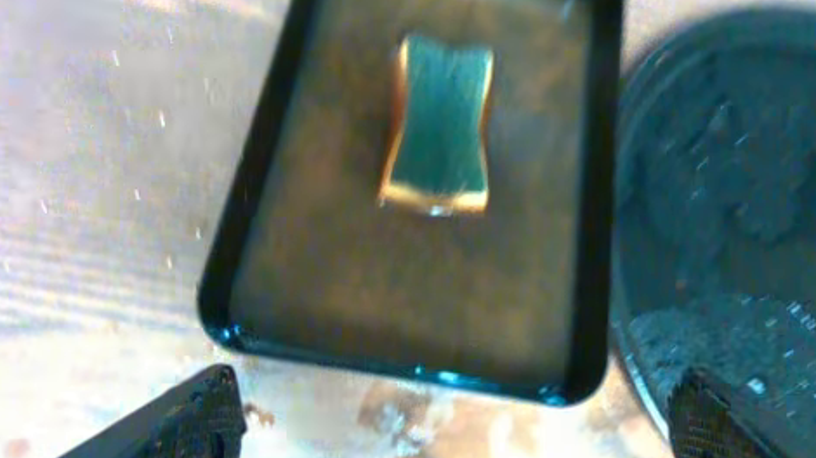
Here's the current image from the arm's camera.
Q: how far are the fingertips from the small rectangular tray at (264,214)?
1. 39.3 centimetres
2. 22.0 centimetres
2.

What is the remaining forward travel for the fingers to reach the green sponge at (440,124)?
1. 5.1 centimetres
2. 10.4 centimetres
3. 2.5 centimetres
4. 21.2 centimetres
4.

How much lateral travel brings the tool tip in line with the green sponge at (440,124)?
1.0 centimetres to the left.

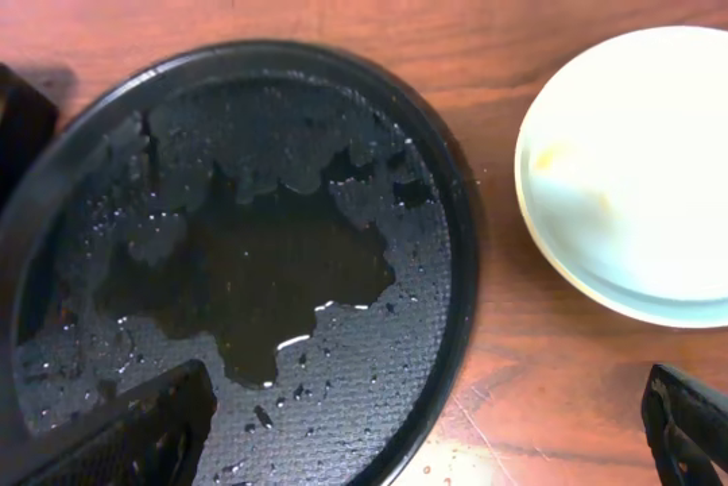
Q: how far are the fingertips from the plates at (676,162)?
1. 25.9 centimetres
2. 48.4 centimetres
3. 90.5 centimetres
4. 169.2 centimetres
1.

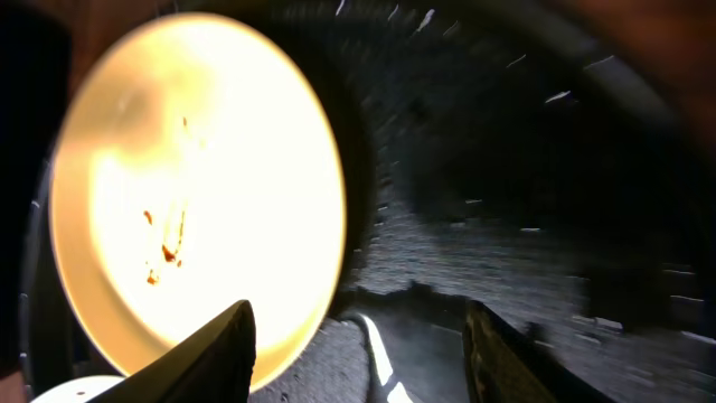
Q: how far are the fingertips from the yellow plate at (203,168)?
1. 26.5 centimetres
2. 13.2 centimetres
2.

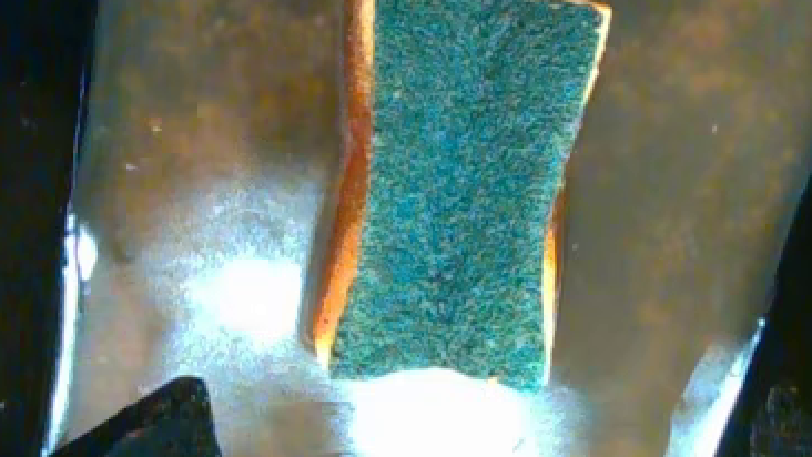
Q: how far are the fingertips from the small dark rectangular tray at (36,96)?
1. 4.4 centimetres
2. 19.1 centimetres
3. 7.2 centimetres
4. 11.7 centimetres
4.

